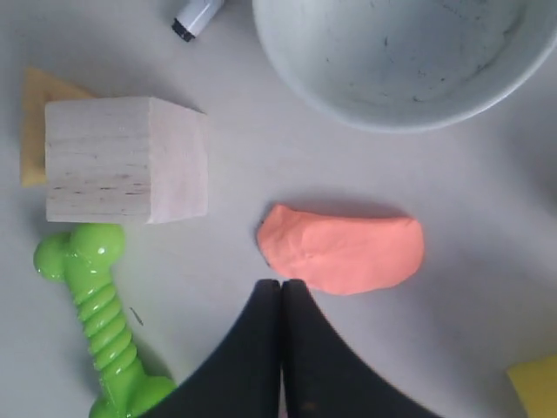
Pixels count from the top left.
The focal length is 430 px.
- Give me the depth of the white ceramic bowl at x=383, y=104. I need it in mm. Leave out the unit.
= 209
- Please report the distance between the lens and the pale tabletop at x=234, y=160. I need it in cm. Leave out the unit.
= 25.6
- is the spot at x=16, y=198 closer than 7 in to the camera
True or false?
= false
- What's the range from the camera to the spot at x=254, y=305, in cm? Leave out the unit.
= 9.9
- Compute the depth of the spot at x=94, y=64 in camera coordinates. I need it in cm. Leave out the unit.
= 28.2
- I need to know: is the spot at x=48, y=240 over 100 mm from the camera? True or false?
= true
